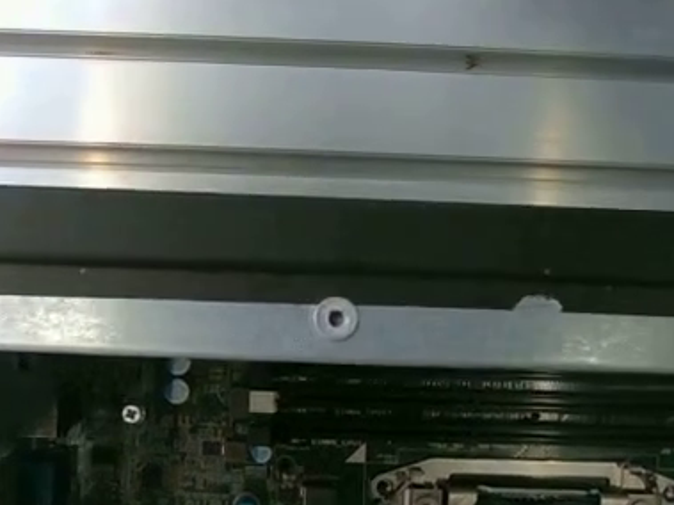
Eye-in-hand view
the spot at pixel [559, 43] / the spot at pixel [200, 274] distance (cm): 22.8
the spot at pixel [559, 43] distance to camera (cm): 26.9
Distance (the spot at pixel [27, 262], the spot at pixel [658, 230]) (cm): 7.1
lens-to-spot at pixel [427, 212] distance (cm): 8.0
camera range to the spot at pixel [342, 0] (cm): 26.0
